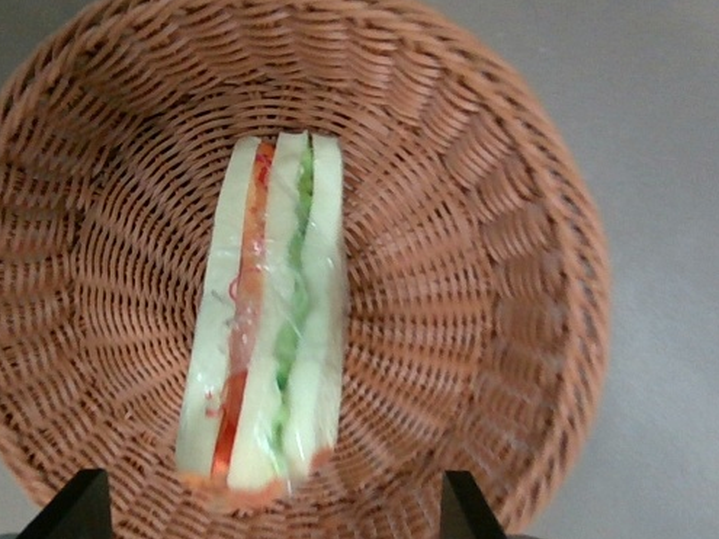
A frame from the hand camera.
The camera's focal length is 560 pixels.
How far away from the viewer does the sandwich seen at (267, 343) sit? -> Close to 19.6cm.
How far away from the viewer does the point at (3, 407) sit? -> Close to 26.3cm.
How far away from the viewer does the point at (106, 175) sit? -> Close to 27.7cm.
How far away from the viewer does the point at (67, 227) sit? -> Close to 28.0cm.
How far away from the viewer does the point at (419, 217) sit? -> Close to 26.5cm.
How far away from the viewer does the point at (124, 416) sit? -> Close to 29.9cm.
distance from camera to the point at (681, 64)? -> Roughly 26.1cm.
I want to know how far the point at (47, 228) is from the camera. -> Depth: 27.4cm.
